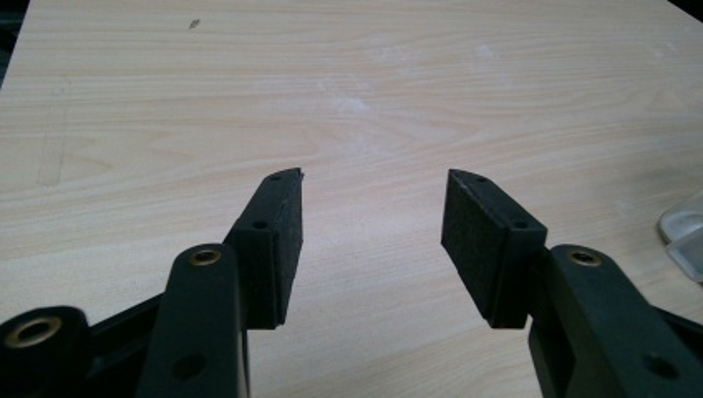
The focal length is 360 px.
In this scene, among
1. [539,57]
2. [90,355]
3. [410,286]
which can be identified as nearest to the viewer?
[90,355]

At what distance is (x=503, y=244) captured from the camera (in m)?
0.080

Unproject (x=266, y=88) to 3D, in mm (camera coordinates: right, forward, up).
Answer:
(-60, 254, 78)

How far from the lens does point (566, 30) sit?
1.356 ft

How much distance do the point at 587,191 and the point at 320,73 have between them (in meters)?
0.213

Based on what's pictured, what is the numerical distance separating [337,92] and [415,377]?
0.642ft

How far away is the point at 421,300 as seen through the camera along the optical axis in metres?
0.181

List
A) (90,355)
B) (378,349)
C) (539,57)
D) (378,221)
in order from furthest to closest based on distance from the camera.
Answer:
(539,57), (378,221), (378,349), (90,355)

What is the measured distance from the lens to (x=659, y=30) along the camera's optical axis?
1.542ft

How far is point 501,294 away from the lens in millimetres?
84

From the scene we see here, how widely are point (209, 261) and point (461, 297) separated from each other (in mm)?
147

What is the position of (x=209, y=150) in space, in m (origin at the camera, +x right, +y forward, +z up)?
(-0.084, 0.213, 0.029)

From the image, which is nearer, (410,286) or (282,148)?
(410,286)

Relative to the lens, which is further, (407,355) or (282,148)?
(282,148)

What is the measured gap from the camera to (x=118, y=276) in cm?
16.0

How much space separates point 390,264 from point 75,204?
0.161 m

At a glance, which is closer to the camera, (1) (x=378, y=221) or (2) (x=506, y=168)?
(1) (x=378, y=221)

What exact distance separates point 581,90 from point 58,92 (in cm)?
41.5

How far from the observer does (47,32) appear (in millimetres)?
247

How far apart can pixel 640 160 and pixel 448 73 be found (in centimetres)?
17.0

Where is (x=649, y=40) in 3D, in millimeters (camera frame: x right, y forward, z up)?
(368, 442, 197)

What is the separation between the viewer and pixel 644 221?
246 mm

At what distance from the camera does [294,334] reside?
0.160 m
